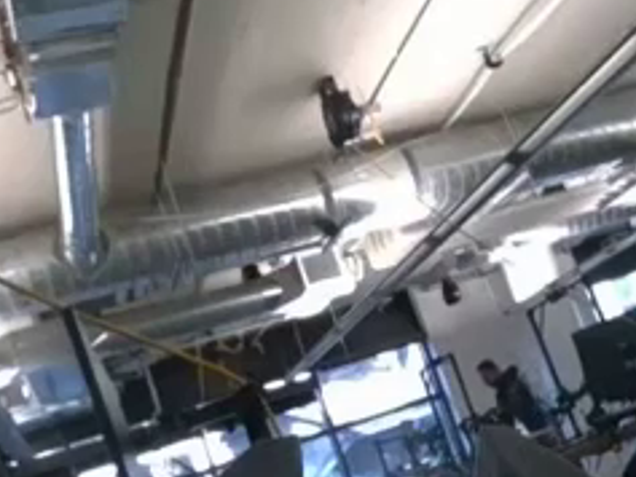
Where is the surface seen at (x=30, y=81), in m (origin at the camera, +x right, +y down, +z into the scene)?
(-0.934, -0.506, 2.883)

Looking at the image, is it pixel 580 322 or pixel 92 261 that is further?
pixel 580 322

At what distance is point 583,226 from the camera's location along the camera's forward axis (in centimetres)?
553.3

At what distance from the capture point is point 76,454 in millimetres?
4848

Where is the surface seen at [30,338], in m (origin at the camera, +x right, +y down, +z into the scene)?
(-1.687, 0.595, 5.081)

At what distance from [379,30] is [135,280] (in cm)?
180.7

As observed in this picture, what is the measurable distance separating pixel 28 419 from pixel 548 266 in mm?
3308

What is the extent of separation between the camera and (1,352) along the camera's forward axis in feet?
16.52

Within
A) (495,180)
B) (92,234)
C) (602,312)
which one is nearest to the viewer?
(92,234)

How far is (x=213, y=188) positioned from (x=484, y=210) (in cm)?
167.2

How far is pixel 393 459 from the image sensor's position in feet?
16.73

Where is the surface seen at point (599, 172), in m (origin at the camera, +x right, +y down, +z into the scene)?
(1.689, -0.386, 5.272)

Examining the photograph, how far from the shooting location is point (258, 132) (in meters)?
4.43

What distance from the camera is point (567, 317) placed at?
535.8 cm

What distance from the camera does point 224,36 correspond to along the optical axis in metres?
3.61

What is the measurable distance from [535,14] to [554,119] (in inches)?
22.86

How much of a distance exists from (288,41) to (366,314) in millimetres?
2125

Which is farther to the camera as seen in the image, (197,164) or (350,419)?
(350,419)

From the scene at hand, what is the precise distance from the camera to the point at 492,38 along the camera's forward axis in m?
4.32

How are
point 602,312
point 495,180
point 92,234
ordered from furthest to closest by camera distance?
point 602,312 → point 495,180 → point 92,234

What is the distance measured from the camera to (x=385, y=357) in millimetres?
5360

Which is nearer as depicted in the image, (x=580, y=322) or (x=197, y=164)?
(x=197, y=164)

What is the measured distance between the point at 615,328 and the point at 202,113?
260.9cm
